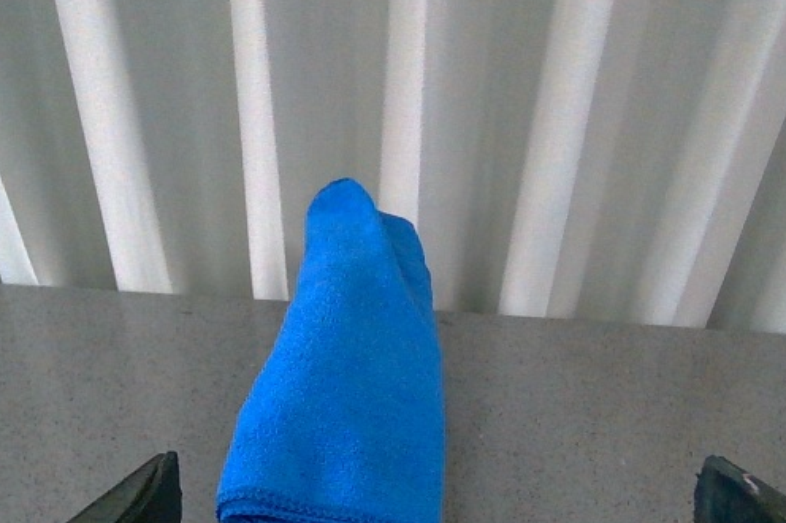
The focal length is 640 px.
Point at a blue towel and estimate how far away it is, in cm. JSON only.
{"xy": [331, 479], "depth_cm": 29.3}
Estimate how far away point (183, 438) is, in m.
0.51
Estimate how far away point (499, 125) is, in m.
0.63
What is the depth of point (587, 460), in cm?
51.1
